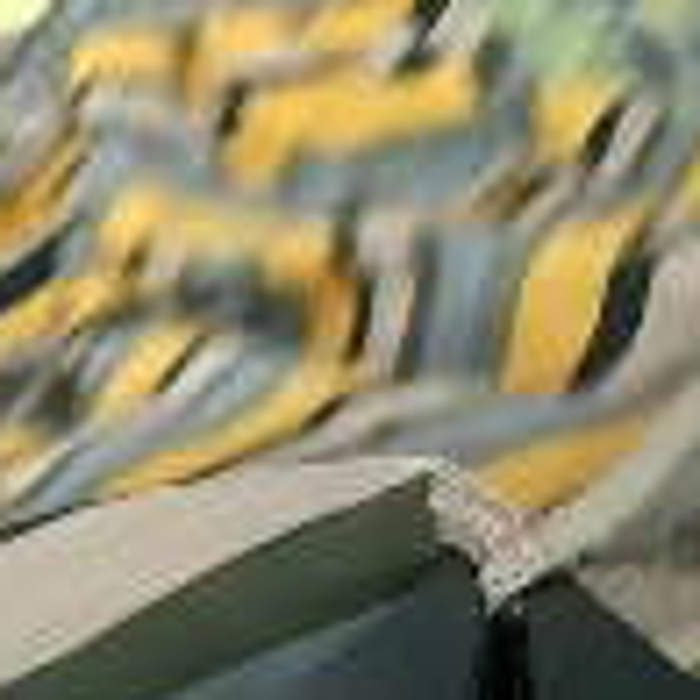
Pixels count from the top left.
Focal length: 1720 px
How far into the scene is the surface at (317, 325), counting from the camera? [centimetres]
68.5 centimetres
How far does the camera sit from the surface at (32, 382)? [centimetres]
65.2 centimetres
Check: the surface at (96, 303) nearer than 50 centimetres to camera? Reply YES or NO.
NO
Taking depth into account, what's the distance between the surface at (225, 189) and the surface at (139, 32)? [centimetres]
7.3 centimetres
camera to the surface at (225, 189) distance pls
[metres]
0.700 metres
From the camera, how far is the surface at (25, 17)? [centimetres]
70.3 centimetres
